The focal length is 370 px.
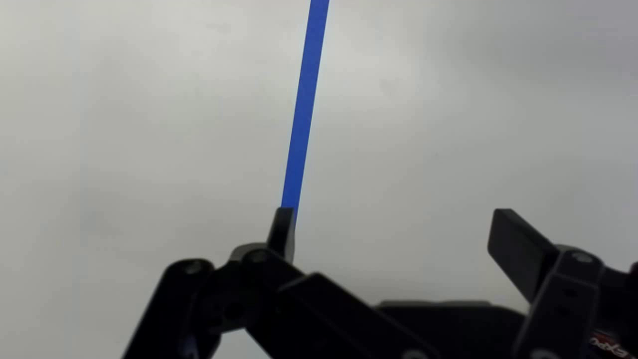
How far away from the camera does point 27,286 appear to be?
0.572 metres

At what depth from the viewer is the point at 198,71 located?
49.1cm

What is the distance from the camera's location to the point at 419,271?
46.1 centimetres

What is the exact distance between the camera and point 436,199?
0.450m

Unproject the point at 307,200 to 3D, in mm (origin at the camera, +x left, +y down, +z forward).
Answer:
(19, 26, 478)

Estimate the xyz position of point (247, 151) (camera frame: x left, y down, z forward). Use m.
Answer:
(0.099, -0.039, 0.488)

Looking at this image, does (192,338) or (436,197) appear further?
(436,197)

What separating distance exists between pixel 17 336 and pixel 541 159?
2.640 ft

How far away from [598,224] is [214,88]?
49.8 centimetres

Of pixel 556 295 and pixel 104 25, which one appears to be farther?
pixel 104 25

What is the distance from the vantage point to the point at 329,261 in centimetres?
47.9

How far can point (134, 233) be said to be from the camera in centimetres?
53.0

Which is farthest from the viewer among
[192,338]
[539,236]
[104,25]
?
[104,25]

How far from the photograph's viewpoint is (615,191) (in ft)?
1.360

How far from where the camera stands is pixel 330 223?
18.72 inches

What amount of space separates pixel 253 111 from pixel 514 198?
0.340m

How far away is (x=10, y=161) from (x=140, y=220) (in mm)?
232

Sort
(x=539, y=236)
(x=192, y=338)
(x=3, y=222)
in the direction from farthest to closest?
(x=3, y=222)
(x=539, y=236)
(x=192, y=338)

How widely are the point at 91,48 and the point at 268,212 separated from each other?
342 millimetres

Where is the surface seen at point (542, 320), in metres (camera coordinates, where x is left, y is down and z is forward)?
(-0.048, 0.031, 0.080)

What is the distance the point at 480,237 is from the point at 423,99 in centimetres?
18.0

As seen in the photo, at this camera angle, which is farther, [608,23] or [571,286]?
[608,23]

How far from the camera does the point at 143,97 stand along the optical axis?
0.508 meters
